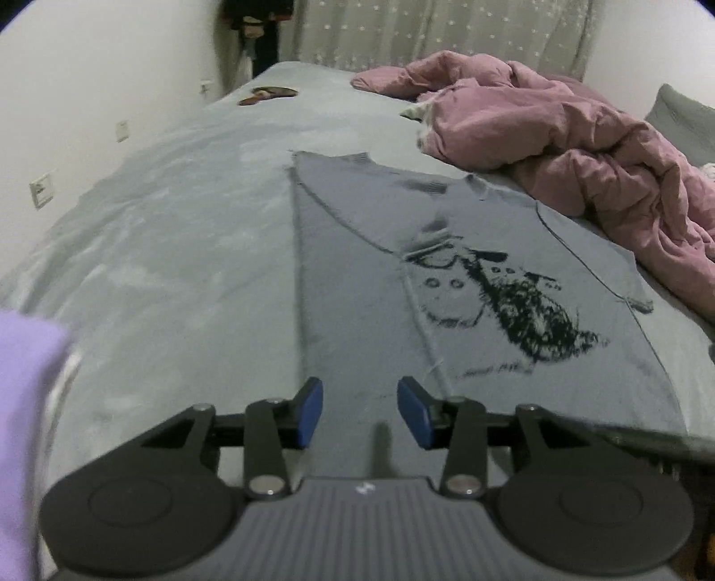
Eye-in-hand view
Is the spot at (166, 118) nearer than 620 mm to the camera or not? no
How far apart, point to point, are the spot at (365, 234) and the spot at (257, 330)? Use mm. 150 mm
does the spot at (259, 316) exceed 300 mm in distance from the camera no
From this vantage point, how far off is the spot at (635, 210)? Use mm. 395 mm
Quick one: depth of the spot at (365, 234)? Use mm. 319 mm
